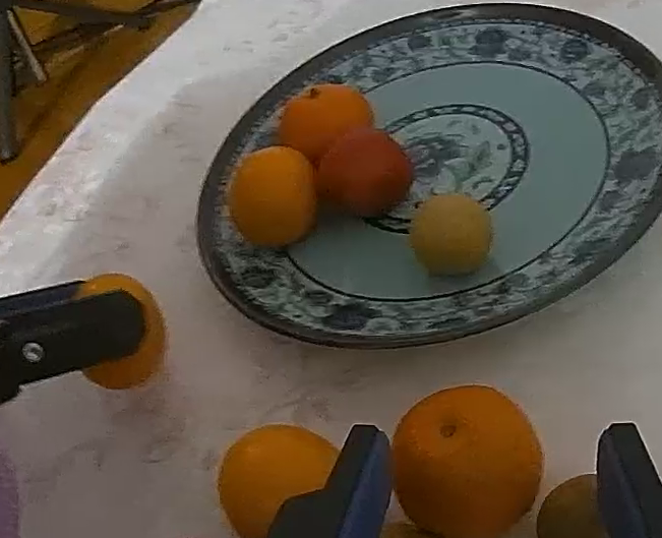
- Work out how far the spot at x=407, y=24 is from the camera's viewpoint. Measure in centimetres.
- Looks like 27 cm.
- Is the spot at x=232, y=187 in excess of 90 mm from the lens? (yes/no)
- Yes
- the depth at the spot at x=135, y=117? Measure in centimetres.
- I'd estimate 35 cm.
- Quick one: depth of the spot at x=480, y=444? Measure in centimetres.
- It's roughly 12 cm from the lens.
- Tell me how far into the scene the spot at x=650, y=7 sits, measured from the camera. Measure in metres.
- About 0.25 m from the camera.
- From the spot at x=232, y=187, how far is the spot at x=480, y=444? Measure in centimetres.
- It comes to 13 cm.
